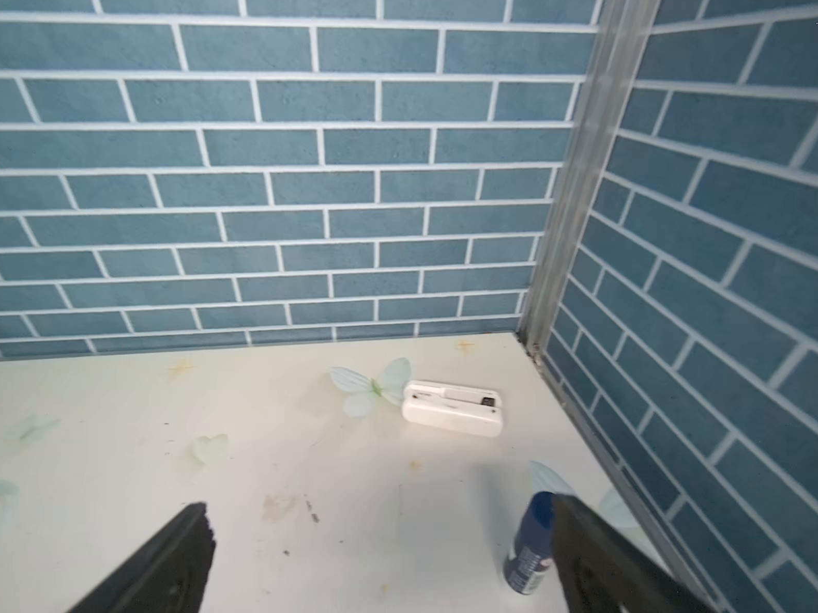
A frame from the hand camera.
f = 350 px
Q: please estimate depth for the small dark blue cylinder at (529, 546)
A: 22.5 centimetres
Q: What two moves in the plane normal to the approach direction would put the TCP in line with the small dark blue cylinder at (529, 546)?
A: Right 10.0 centimetres, then down 13.8 centimetres
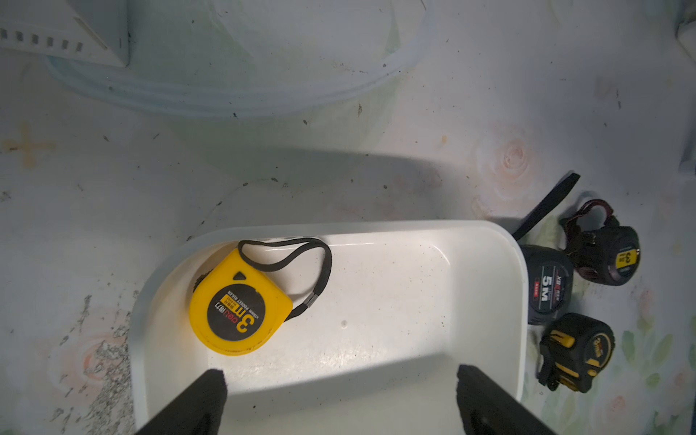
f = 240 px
Q: please estimate depth for the yellow tape measure at (239, 305)
A: 15.6 centimetres
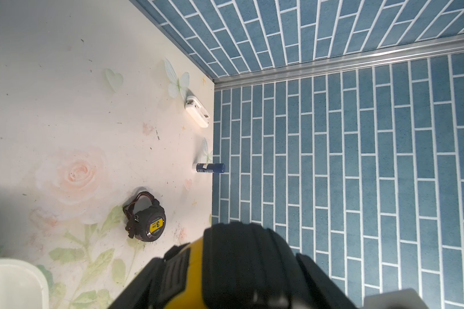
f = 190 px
Q: please estimate depth for the yellow-black tape measure at (196, 264)
A: 7.4 centimetres
